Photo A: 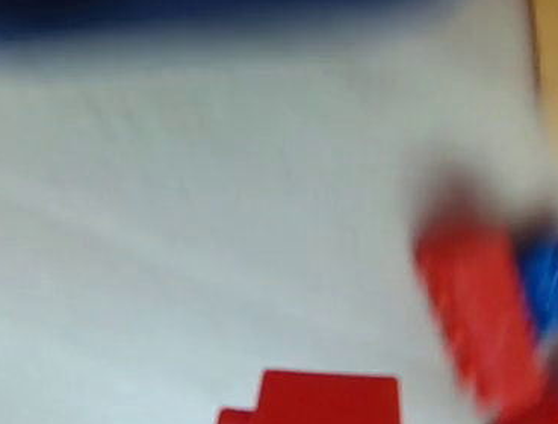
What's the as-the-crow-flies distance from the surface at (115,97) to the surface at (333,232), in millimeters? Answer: 84
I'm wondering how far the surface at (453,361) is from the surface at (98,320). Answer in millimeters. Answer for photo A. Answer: 129
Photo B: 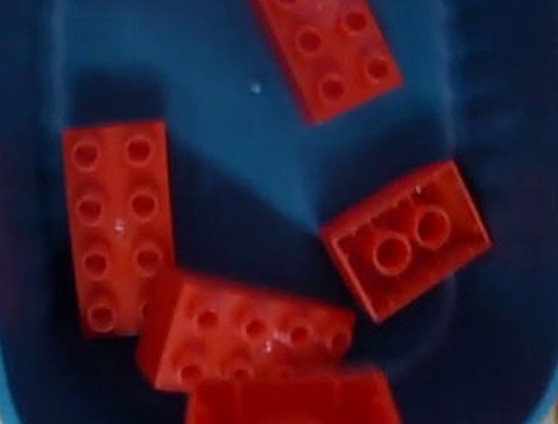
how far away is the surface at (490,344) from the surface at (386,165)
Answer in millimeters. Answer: 71
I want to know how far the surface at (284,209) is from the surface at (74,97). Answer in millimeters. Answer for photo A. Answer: 77
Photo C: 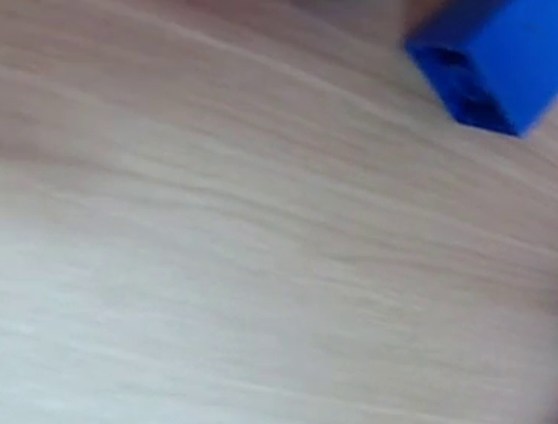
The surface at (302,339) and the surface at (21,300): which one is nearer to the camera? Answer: surface at (21,300)
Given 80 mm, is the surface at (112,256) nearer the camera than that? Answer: No.
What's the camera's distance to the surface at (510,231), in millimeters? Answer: 206
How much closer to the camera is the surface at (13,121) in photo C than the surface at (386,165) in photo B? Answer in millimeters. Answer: 73
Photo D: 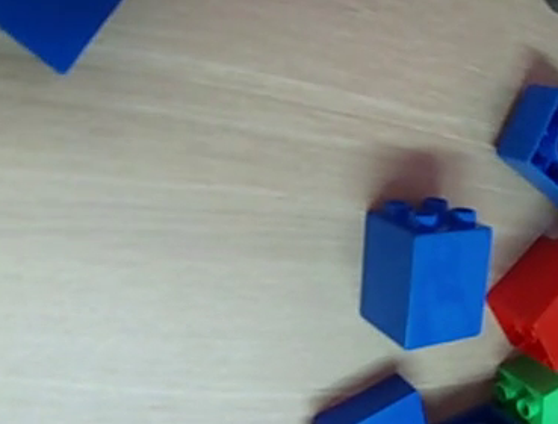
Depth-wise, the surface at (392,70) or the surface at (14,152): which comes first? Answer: surface at (14,152)
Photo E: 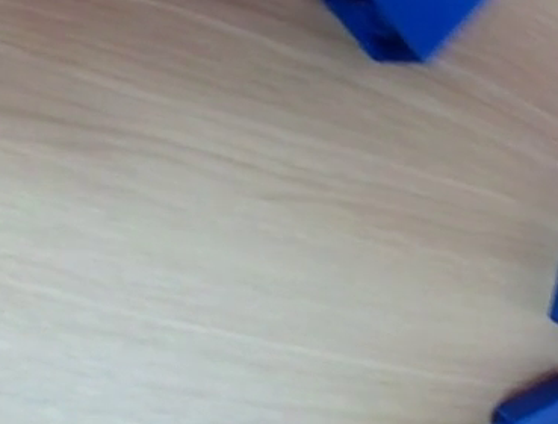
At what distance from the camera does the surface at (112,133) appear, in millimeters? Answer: 174
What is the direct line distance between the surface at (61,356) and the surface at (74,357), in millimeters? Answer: 4
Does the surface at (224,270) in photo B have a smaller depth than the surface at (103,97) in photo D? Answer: No.
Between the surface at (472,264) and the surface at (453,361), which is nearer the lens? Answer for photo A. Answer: surface at (472,264)
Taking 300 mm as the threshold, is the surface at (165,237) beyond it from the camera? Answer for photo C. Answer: No.
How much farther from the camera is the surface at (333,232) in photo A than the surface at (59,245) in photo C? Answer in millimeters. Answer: 58
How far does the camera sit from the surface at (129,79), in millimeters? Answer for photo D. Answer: 178
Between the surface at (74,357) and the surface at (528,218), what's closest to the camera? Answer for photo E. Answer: surface at (74,357)
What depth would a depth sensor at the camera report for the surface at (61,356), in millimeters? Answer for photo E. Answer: 182
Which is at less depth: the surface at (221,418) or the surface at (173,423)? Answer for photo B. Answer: surface at (221,418)
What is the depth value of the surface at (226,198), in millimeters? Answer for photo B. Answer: 211
